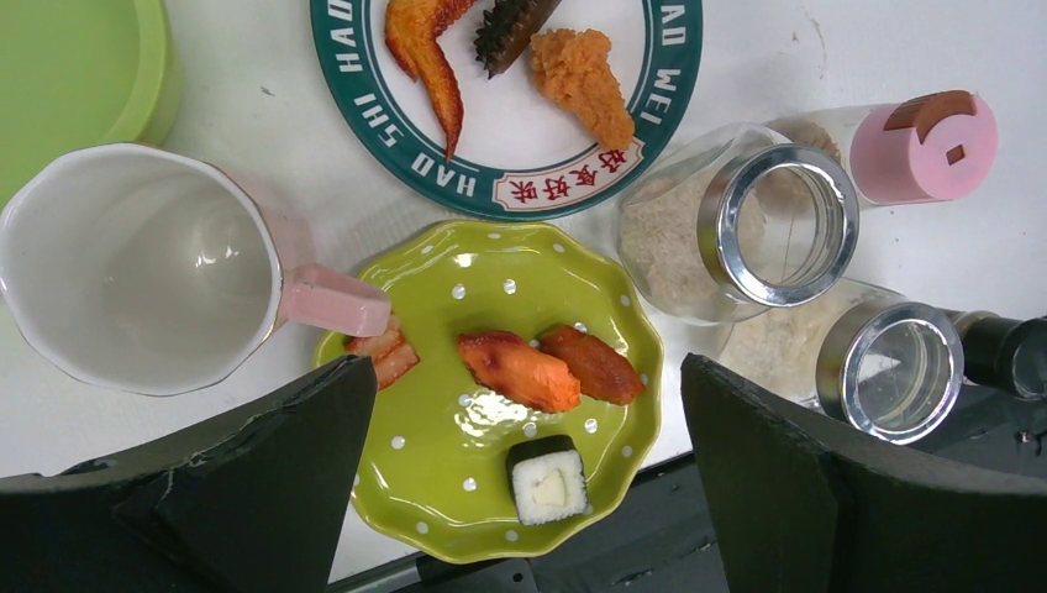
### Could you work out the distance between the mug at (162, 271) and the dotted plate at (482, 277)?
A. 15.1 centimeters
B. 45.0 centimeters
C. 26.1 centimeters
A

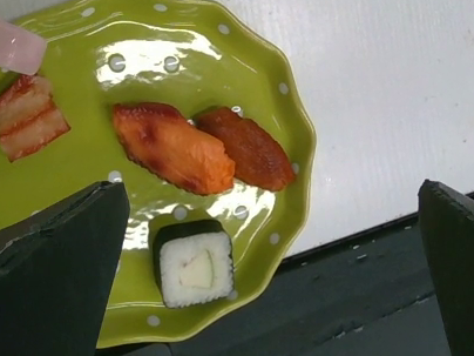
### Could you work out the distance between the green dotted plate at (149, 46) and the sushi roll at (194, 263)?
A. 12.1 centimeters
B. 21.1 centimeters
A

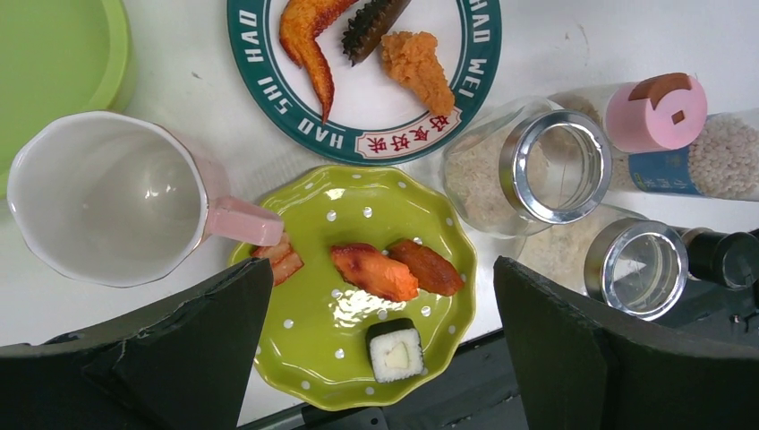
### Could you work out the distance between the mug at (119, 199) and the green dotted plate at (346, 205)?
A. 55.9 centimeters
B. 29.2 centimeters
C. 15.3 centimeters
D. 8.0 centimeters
C

